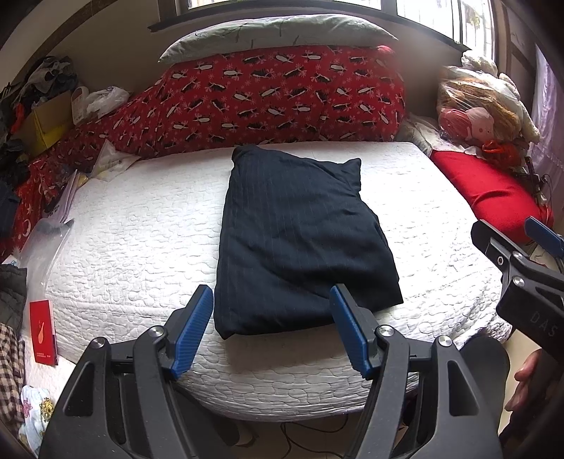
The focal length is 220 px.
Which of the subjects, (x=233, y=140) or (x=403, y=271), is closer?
(x=403, y=271)

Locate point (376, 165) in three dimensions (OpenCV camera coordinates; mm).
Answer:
(242, -157, 448)

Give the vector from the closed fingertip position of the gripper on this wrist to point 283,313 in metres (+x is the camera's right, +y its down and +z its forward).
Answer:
(0.010, 0.046, 0.075)

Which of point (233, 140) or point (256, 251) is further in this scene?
point (233, 140)

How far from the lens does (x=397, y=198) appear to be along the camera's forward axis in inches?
14.44

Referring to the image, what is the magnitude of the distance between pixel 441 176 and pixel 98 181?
38.77 inches

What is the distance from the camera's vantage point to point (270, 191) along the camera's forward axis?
307 mm

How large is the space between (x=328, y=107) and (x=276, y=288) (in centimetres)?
51.3

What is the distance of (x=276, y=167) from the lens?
340mm

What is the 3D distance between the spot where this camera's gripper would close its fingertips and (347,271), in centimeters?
11.2

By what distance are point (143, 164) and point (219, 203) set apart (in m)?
0.37

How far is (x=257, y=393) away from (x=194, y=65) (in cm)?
66.4

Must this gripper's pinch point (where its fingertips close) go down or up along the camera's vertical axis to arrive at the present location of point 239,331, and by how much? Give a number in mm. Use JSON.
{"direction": "down", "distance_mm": 65}

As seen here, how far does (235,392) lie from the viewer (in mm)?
209

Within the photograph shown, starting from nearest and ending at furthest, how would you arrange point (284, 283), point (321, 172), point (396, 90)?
point (284, 283) → point (321, 172) → point (396, 90)

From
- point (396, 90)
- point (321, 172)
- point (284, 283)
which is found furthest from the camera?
point (396, 90)

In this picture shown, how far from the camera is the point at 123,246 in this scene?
0.32m

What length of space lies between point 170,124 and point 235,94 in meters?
0.20

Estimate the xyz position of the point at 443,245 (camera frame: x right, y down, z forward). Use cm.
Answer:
(29.3, 2.2, 28.8)

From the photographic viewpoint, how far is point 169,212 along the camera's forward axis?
37.2cm

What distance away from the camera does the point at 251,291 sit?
0.728 ft

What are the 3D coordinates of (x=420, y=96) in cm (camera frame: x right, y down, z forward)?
(59.6, -55.3, 59.4)

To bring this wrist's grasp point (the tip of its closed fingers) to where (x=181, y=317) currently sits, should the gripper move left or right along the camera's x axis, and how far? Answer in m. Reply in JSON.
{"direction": "left", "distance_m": 0.041}

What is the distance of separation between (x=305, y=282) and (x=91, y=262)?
37.6cm

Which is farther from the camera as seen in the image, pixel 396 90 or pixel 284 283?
pixel 396 90

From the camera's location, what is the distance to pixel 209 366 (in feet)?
0.73

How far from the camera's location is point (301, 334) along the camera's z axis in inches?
9.38
